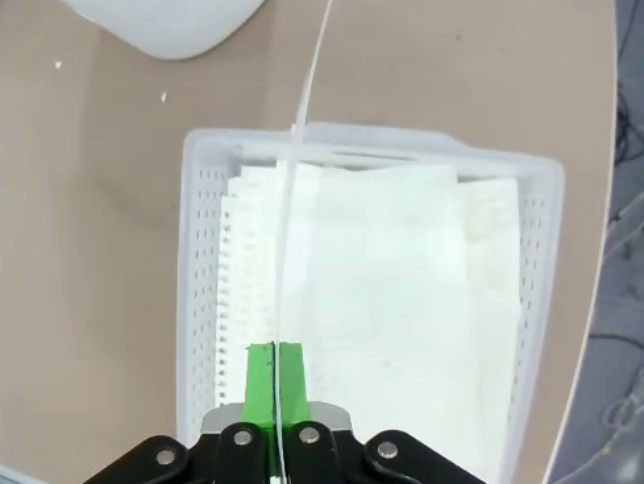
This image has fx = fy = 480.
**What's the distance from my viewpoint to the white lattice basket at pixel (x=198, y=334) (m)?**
0.284

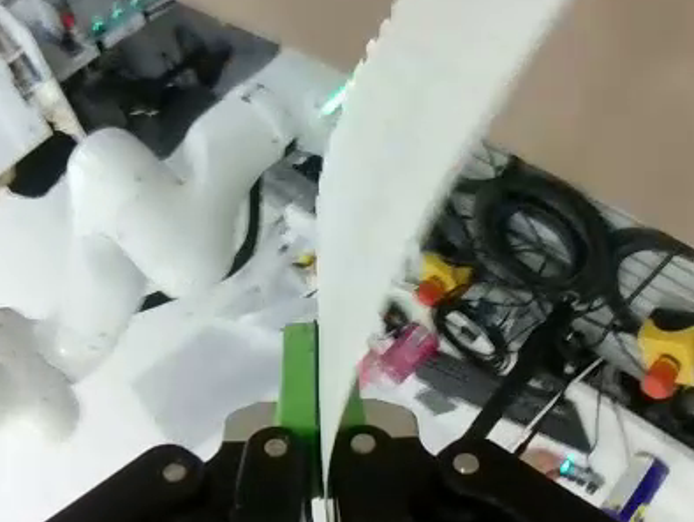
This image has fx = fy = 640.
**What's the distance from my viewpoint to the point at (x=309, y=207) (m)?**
1.180

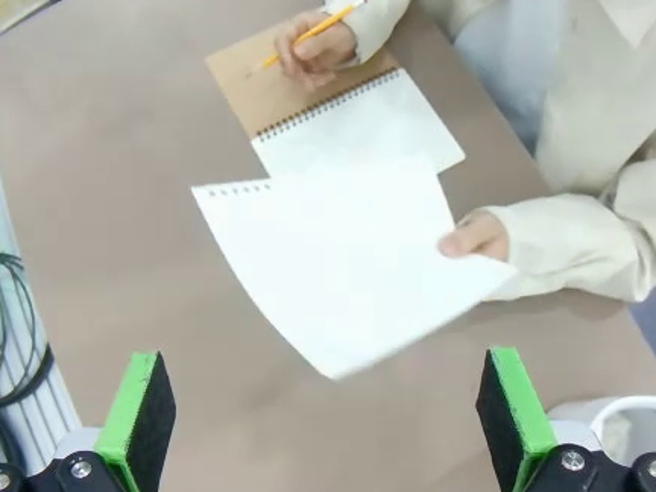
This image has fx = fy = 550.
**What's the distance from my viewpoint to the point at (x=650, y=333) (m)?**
1.417

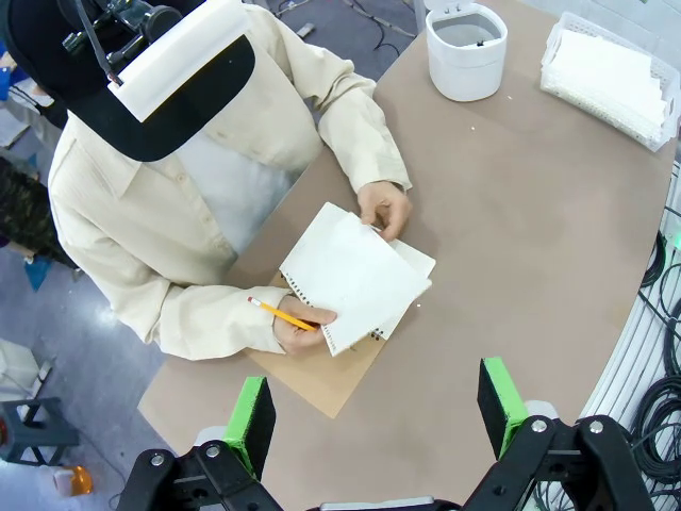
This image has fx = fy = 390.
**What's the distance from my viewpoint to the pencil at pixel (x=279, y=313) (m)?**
0.514

